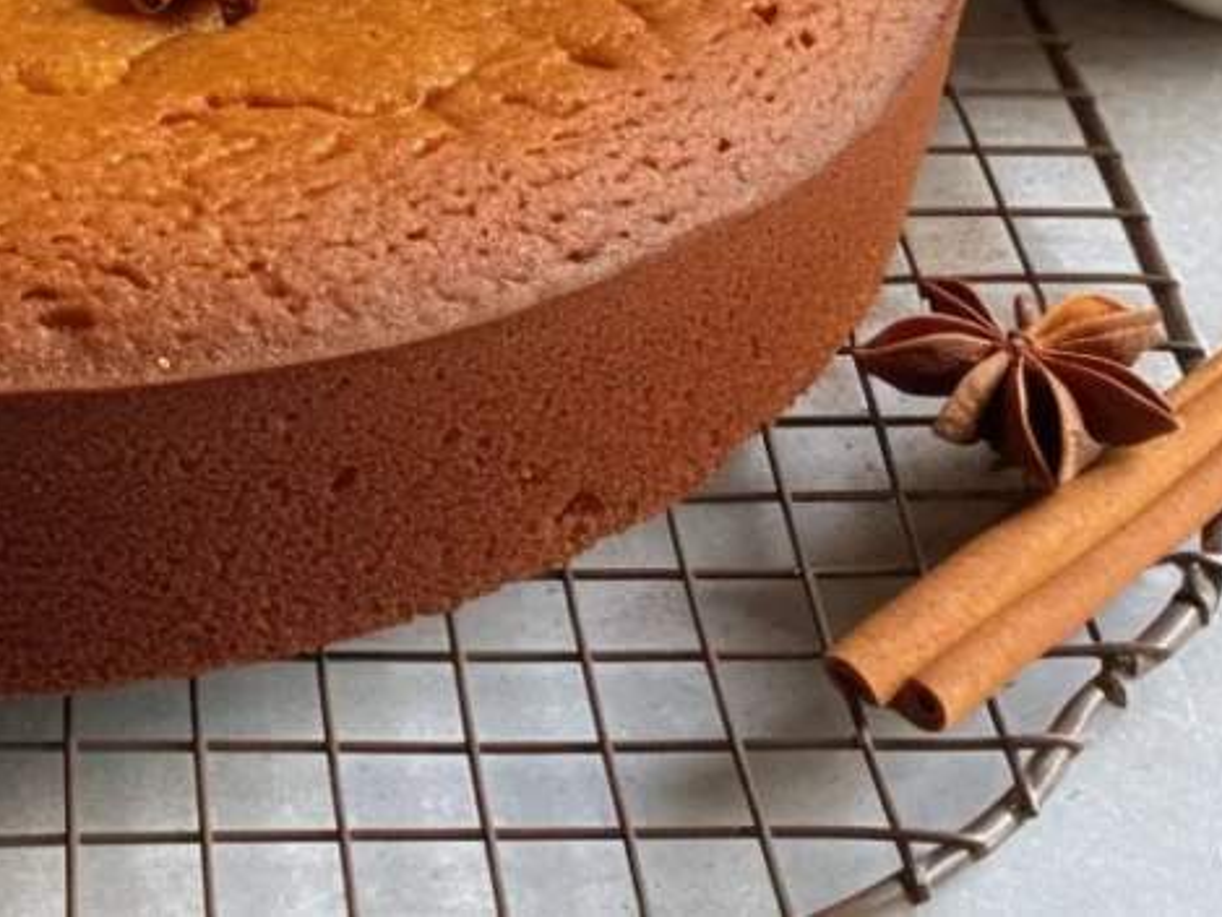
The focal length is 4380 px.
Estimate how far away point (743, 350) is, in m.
0.460
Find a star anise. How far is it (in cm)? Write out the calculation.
Position in the image: (1027, 376)
Edge pixels: (858, 350), (1176, 412)
Size in pixels = sqrt((1176 - 858)**2 + (412 - 350)**2) = 324 px
True size ~ 3.5 cm
Depth = focal length * true size / size in pixels = 4380 * 3.5 / 324 = 47.3 cm
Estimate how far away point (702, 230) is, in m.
0.447
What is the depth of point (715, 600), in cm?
47.4
